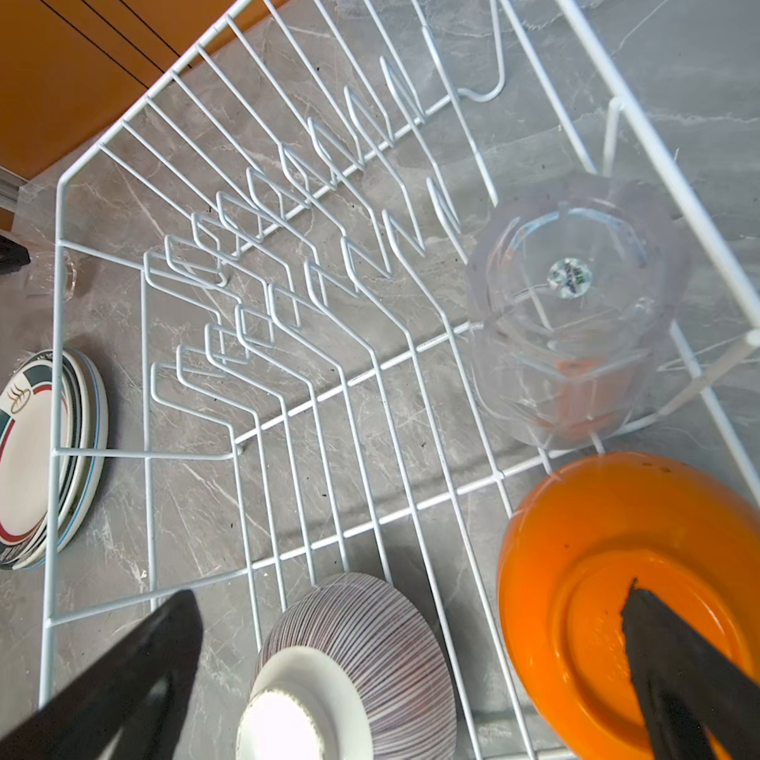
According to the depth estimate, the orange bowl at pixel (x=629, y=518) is fifteen centimetres from the camera.
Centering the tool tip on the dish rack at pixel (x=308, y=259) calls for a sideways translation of eight centimetres to the left.
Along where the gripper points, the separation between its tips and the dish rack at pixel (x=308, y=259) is twenty-nine centimetres.
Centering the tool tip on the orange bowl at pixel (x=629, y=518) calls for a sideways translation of eight centimetres to the right.
